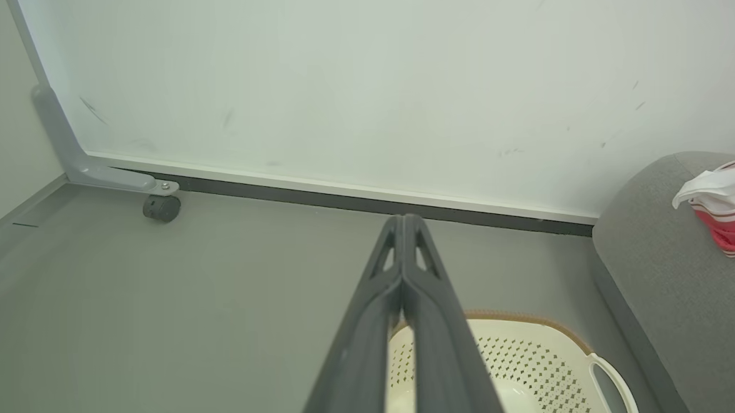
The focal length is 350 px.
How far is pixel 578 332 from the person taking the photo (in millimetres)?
602

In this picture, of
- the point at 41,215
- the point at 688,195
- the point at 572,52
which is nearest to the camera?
the point at 688,195

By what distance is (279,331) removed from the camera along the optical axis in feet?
1.87

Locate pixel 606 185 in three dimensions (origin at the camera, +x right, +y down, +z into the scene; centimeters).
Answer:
(53.5, -4.9, 71.7)

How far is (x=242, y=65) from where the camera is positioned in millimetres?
629

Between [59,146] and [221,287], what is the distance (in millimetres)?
394

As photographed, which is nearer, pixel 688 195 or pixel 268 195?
pixel 688 195

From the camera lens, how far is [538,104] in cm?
62.5

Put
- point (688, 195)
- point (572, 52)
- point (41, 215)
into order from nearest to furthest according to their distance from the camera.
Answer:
1. point (688, 195)
2. point (572, 52)
3. point (41, 215)

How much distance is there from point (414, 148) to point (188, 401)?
1.854 feet

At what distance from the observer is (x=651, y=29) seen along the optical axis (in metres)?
0.53

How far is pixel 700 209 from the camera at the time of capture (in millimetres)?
428

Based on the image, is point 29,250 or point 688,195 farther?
point 29,250

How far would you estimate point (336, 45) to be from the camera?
596 mm

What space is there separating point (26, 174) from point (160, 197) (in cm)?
20.6

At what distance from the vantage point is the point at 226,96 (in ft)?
2.18

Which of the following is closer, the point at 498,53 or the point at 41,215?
the point at 498,53

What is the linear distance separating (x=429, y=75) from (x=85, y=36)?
0.60m

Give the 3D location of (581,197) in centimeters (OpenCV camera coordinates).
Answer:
(49.1, -2.2, 74.2)

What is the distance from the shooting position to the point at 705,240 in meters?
0.42

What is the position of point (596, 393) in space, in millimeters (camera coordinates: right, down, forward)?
(293, 240, 399)

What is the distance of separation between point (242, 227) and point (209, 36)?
1.165 feet

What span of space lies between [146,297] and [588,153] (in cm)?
87.4
